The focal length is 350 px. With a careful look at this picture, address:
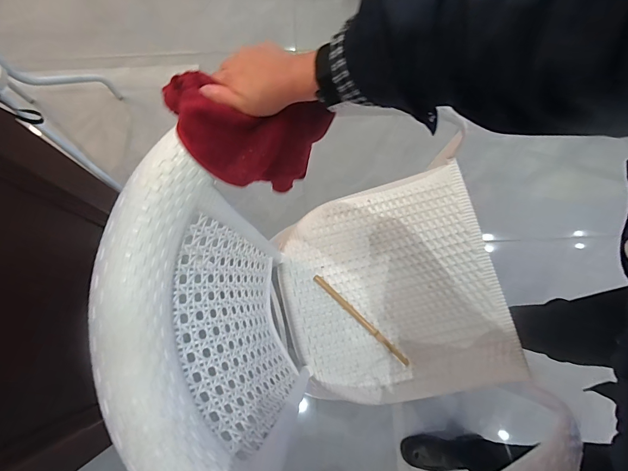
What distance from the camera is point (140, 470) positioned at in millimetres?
332

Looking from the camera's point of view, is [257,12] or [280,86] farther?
[257,12]

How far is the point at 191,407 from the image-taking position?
1.212 ft

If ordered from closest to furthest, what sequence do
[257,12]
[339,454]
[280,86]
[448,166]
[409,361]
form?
[280,86] < [409,361] < [448,166] < [339,454] < [257,12]

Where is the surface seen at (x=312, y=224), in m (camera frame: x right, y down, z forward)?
(-0.006, -0.023, 0.758)

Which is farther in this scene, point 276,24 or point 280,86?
point 276,24

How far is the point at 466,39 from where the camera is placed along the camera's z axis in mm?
313

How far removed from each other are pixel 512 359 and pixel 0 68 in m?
1.331

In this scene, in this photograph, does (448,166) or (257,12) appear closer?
(448,166)

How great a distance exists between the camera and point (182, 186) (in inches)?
16.51

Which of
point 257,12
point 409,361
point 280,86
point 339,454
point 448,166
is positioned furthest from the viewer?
point 257,12

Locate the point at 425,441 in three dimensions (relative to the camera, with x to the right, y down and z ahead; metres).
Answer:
(0.319, 0.594, 1.021)

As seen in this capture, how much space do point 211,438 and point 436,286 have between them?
0.529m

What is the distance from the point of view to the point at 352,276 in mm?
744

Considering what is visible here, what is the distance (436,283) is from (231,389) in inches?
18.72

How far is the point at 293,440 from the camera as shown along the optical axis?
1.036 metres

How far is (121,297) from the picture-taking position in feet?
1.191

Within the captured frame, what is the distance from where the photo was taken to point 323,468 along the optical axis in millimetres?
1035

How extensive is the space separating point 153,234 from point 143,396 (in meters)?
0.173

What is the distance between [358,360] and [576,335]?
0.425m

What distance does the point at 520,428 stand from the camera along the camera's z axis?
3.474ft

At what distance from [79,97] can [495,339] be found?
146.8 centimetres

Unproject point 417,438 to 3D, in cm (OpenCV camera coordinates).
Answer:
(29.9, 59.1, 103.3)
